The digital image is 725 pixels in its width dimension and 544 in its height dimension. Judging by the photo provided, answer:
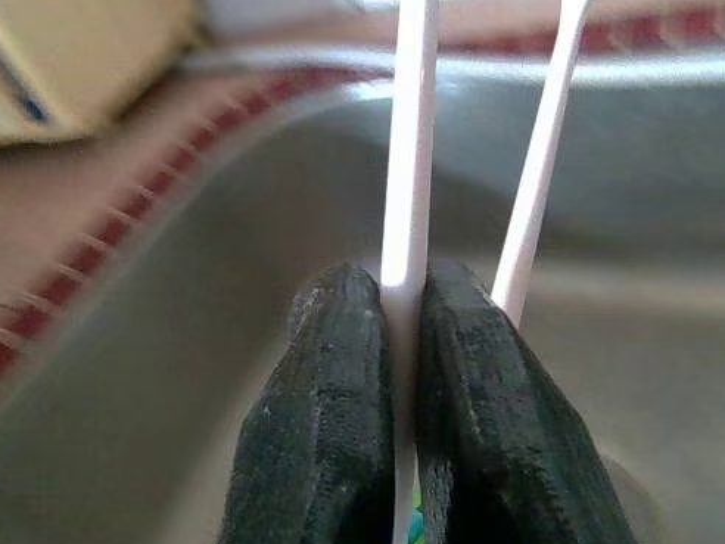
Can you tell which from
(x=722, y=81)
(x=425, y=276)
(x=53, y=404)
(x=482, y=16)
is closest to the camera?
(x=425, y=276)

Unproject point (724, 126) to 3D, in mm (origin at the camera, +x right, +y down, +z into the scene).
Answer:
(152, -61, 248)

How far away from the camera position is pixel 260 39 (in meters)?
0.400

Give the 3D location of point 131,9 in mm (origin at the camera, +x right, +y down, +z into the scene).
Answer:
(-144, -164, 354)

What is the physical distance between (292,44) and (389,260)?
12.81 inches

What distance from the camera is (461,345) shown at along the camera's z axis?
0.069 m

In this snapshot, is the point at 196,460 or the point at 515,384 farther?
the point at 196,460

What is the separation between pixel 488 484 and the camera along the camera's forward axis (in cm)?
5.8

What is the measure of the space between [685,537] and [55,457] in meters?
0.285

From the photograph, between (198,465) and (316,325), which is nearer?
(316,325)

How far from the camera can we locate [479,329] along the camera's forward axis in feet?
0.234

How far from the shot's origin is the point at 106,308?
0.930 ft

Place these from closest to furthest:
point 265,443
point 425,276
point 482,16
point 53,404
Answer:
point 265,443
point 425,276
point 53,404
point 482,16

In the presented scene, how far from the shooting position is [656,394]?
1.027ft

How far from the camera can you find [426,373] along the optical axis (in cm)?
7.6

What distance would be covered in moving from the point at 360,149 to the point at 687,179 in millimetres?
169

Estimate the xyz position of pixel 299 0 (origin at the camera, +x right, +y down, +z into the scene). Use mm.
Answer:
(-44, -188, 397)

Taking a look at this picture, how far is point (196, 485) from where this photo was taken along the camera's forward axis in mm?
332

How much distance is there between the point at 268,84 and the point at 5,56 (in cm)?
14.2

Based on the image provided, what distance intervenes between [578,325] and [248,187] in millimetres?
210

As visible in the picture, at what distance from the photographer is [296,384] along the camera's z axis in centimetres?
6.5

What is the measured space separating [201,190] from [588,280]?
0.229 metres

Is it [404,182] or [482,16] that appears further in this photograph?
[482,16]
